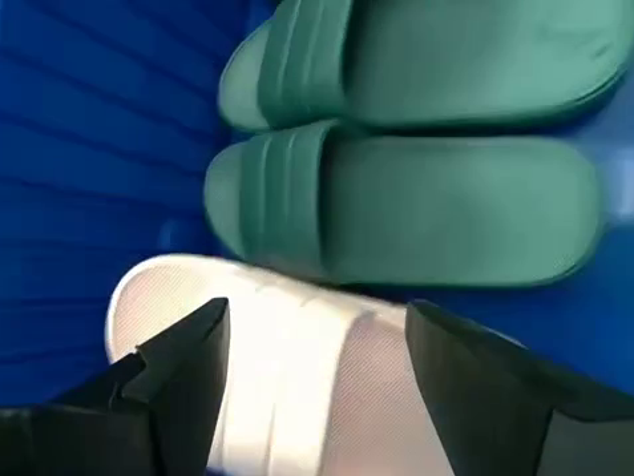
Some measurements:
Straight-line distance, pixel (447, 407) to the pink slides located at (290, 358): 4.1 inches.
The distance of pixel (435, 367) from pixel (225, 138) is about 11.2 inches.
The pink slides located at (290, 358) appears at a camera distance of 7.2 inches.
